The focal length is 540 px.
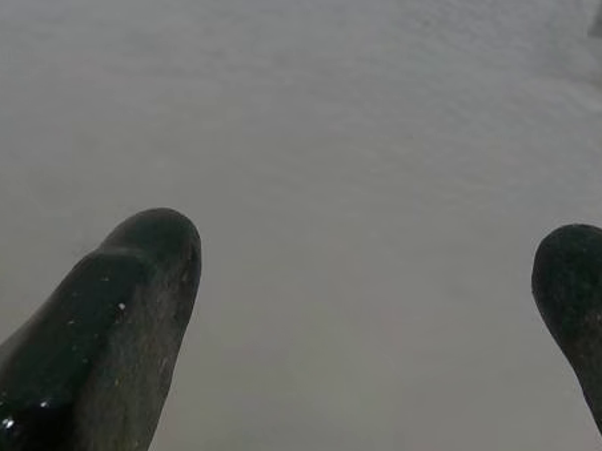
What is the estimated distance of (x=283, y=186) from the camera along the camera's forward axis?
28.7 cm

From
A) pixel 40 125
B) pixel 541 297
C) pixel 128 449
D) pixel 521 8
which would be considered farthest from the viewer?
pixel 40 125

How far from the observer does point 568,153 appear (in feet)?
0.875

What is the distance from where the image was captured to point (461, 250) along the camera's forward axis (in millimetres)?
304

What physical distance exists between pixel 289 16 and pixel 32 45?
12.1 centimetres

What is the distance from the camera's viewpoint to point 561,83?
0.245 metres

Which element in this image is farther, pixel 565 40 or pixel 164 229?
pixel 565 40

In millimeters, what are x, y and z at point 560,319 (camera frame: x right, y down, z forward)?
(46, 17, 94)

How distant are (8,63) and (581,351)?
0.270m

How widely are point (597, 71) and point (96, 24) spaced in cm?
23.2

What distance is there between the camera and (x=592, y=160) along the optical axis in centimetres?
26.8

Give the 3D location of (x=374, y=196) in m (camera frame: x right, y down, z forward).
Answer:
(0.040, -0.016, 0.287)

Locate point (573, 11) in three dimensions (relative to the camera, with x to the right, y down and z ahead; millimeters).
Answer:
(120, -95, 226)

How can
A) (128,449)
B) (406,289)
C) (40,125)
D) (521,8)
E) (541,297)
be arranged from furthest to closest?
(406,289) → (40,125) → (521,8) → (541,297) → (128,449)

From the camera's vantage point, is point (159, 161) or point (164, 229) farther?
point (159, 161)

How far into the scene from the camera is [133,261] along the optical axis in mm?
78

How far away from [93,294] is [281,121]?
0.205 meters

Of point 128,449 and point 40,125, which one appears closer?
point 128,449

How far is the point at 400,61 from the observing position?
0.245m

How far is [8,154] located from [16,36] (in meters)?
0.065

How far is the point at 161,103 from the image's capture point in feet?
0.869

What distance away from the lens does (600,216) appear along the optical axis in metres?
0.287

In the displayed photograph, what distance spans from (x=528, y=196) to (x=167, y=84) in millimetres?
194
